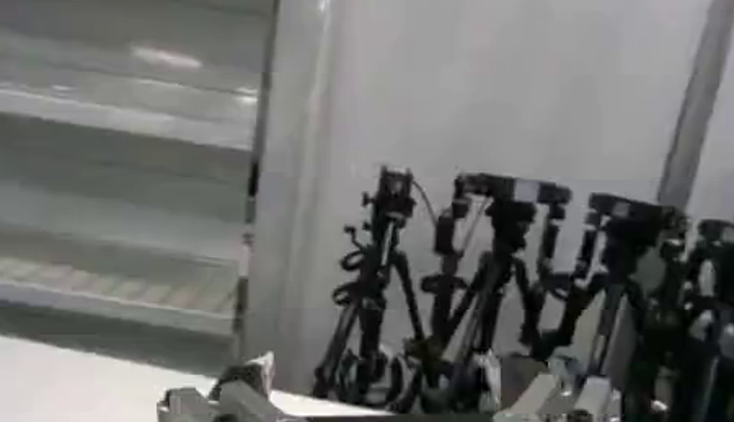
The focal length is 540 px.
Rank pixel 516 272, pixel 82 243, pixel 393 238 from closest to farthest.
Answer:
pixel 393 238
pixel 516 272
pixel 82 243

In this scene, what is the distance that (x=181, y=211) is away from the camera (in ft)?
4.677

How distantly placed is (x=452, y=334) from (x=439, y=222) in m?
0.264

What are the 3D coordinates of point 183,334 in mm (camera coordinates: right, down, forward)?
(-478, 323, 1387)

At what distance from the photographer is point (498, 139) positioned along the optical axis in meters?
1.566

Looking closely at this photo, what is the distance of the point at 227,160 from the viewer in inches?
55.38

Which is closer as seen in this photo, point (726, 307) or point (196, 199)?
point (726, 307)

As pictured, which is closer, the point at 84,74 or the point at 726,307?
the point at 726,307

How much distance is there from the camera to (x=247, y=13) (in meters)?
1.386

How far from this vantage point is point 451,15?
5.000 feet

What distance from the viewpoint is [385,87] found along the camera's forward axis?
154.3 cm

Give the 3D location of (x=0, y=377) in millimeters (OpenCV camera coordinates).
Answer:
(-425, 192, 610)

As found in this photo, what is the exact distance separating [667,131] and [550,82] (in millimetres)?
374

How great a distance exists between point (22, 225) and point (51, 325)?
277 millimetres

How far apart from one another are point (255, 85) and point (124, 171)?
409mm

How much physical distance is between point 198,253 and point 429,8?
0.913 m

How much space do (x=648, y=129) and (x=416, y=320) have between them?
91.0 centimetres

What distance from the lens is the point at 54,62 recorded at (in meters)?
1.407

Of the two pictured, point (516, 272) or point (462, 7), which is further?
point (462, 7)

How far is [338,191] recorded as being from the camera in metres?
1.556

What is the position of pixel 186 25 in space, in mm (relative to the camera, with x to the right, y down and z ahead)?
(-451, -461, 1391)

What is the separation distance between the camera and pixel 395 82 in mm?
1543

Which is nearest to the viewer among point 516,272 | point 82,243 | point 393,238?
point 393,238
